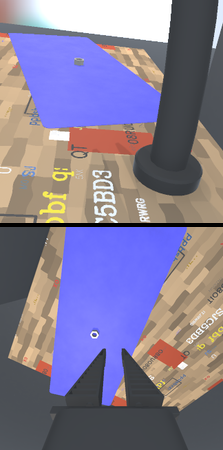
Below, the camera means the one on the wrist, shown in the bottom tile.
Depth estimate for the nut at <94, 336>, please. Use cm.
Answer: 44.6
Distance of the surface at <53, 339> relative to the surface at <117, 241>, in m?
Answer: 0.361
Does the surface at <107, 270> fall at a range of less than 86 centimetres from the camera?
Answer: Yes.
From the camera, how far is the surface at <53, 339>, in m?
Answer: 0.464
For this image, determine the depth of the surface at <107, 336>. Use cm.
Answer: 45.2
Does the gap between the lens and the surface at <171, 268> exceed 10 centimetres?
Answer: Yes.
